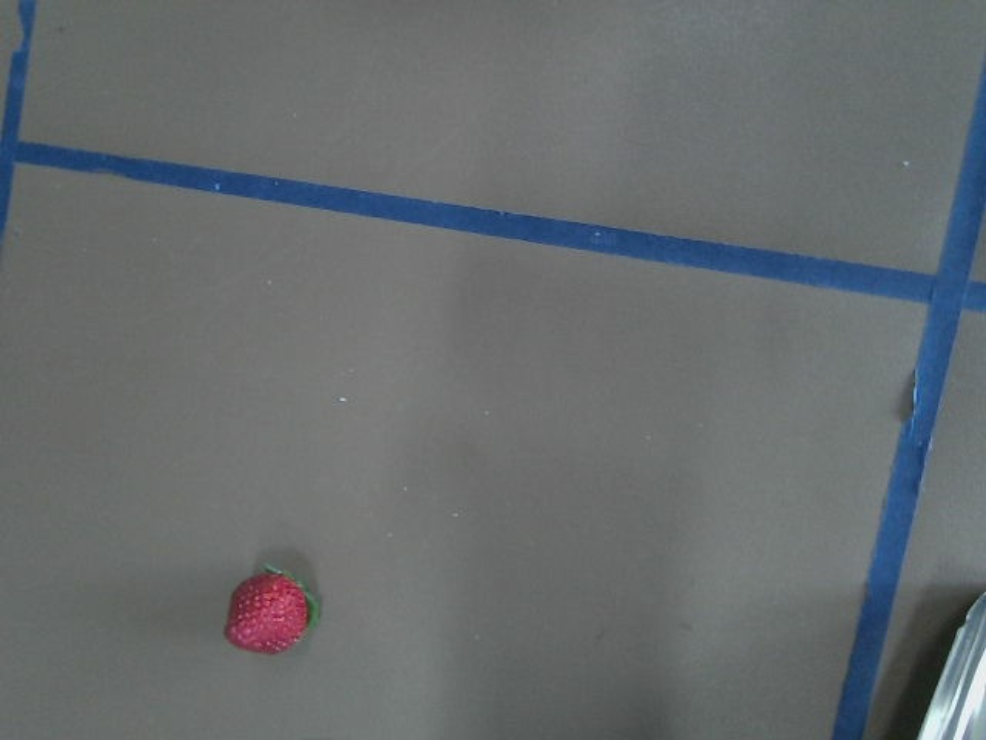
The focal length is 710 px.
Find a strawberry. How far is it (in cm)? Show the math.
Position in the image: (273, 612)
Endpoints: (239, 585), (295, 642)
Size in pixels = sqrt((295 - 239)**2 + (642 - 585)**2) = 80 px
Physical size ~ 3.2 cm
Distance = focal length * physical size / size in pixels = 710 * 3.2 / 80 = 28.4 cm
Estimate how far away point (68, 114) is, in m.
0.321
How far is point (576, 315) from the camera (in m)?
0.272
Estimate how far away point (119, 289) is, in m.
0.318
